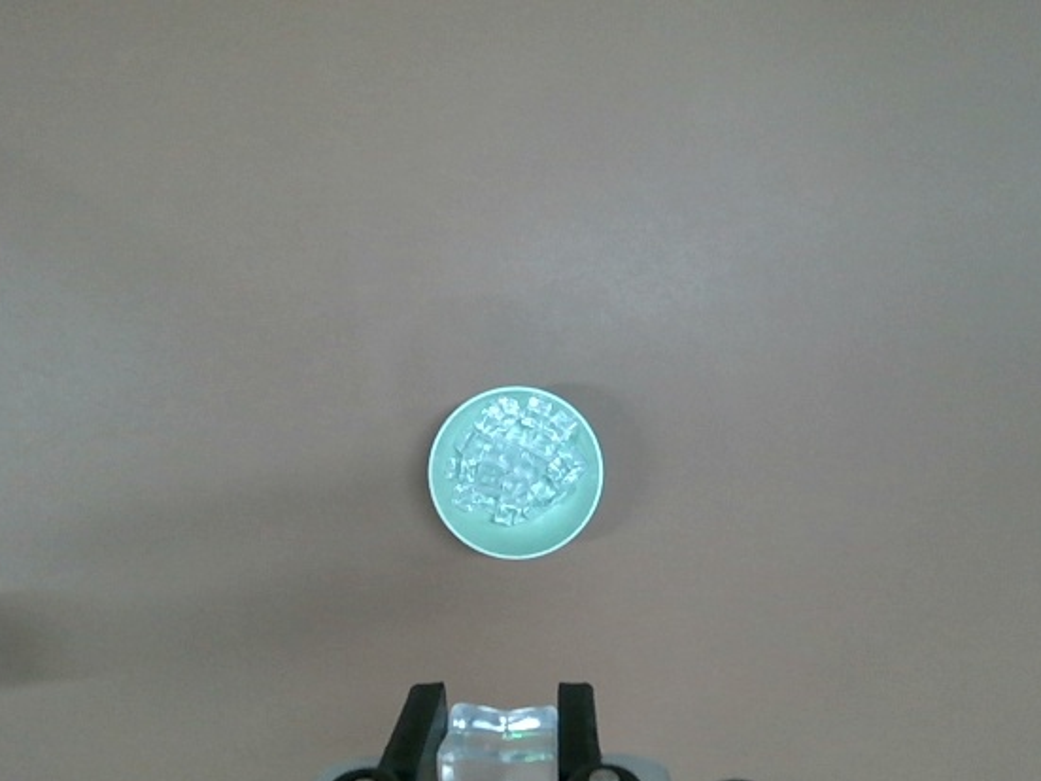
Is the bowl at pixel [516, 475] more than 80 mm in width? Yes or no?
yes
Which is farther out, the bowl at pixel [516, 475] or the ice cube at pixel [497, 772]?
the bowl
